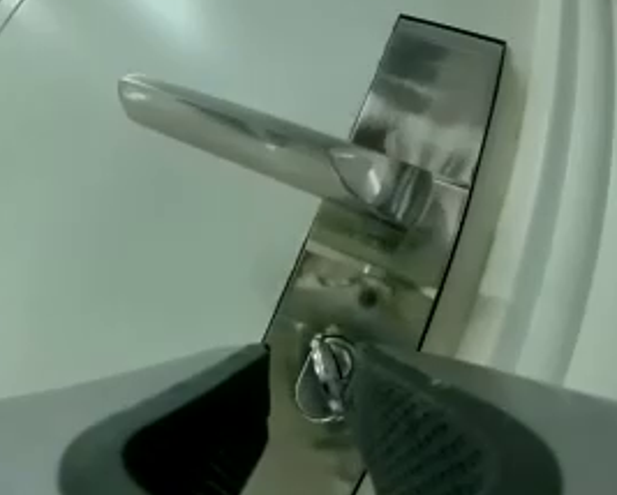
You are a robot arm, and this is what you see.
Please determine whether the key seen at (320, 375) is closer to the camera than the lever handle seen at (255, 137). Write 1 for yes and 0 for no.
=> 0
Check whether the spot at (354, 133) lies at a greater depth than the bare door panel seen at (72, 250). Write 1 for yes and 0 for no.
=> 0
Estimate the camera's range to the spot at (479, 79).
=> 16.2 centimeters.
How long would a straight line from the spot at (479, 79) to the bare door panel seen at (72, 250) be?
=> 26.6 centimeters.
Pick the farther one: the spot at (359, 202) or the spot at (105, 343).
=> The spot at (105, 343).
How much distance separates the camera from the spot at (306, 285)?
=> 16.2 centimeters.
Can you measure the key seen at (320, 375) to the lever handle seen at (255, 137)?
=> 10.6 centimeters.
If I'm looking through this camera, how far away is the spot at (357, 493)?
=> 14.6 centimeters.
